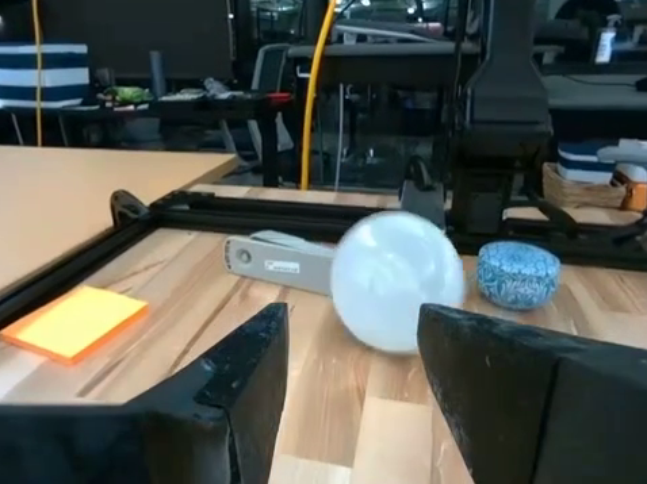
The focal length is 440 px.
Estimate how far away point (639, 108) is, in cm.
64.7
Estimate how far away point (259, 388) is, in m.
0.072
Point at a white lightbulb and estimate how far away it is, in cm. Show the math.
Pixel: (394, 281)
Endpoints: (347, 328), (440, 229)
Span in the image = √((440 − 347)² + (328 − 229)²) = 136 px
Physical span ≈ 8.9 cm
Depth = focal length × physical span ÷ span in the image = 440 × 8.9 ÷ 136 = 28.8 cm
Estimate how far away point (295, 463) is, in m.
0.225
